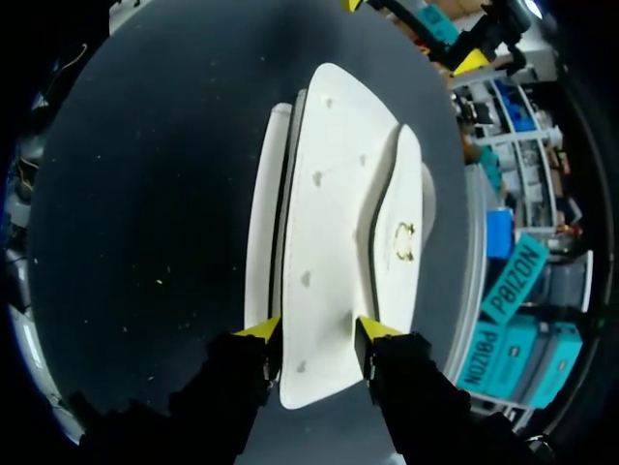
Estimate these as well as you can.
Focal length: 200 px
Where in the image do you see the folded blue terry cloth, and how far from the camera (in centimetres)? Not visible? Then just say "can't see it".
can't see it

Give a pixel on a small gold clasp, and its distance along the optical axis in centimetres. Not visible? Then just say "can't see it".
<405, 241>, 14.1 cm

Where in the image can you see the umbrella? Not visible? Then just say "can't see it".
can't see it

